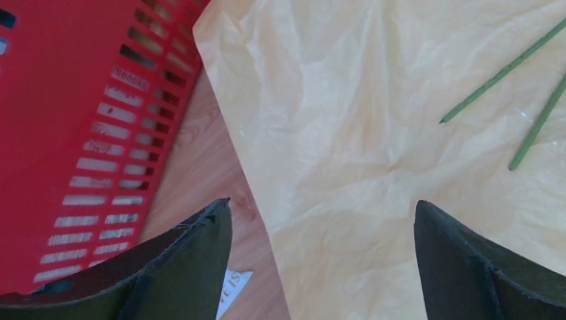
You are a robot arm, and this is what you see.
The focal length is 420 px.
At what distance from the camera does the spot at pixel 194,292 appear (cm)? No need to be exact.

11 centimeters

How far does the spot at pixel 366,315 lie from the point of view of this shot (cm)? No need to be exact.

32 centimeters

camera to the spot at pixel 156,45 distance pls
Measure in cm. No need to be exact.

36 centimeters

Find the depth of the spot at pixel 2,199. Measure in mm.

283 millimeters

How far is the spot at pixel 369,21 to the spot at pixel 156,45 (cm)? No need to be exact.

18 centimeters

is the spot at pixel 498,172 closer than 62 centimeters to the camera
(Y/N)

Y

